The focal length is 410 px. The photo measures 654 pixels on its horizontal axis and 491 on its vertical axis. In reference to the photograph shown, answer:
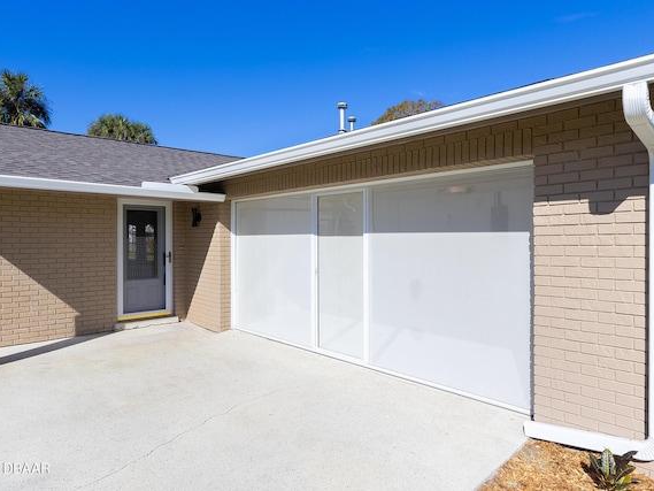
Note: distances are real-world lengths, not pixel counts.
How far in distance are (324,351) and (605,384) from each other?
3.58 m

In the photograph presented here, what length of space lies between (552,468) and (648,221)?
6.34 ft

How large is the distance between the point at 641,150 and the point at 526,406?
2.45 m

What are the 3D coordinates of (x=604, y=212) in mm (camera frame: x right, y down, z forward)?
(2129, -257, 3168)

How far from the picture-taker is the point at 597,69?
2.78 meters

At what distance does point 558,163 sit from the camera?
3413mm

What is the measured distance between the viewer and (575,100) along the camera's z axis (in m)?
3.02

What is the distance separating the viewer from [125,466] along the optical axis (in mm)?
3085

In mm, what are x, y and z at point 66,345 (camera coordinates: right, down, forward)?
(-4194, 1605, 6551)

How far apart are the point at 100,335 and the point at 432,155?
21.1 feet

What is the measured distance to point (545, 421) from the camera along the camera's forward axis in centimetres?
350

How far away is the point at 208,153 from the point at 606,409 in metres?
10.5

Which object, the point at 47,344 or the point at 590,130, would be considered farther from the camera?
the point at 47,344

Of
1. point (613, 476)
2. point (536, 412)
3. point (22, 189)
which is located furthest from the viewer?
point (22, 189)

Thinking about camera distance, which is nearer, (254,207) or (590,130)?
(590,130)

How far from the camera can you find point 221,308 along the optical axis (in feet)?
24.5

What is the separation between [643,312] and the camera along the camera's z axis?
298 cm

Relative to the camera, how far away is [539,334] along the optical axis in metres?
3.54

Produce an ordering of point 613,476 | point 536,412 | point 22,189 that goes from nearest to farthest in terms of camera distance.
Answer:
point 613,476 < point 536,412 < point 22,189

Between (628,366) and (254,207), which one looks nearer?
(628,366)

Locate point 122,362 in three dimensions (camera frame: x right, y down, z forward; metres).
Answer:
(-2.83, 1.62, 5.63)

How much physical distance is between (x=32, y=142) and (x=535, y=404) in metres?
9.06

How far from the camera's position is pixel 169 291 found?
27.1 feet
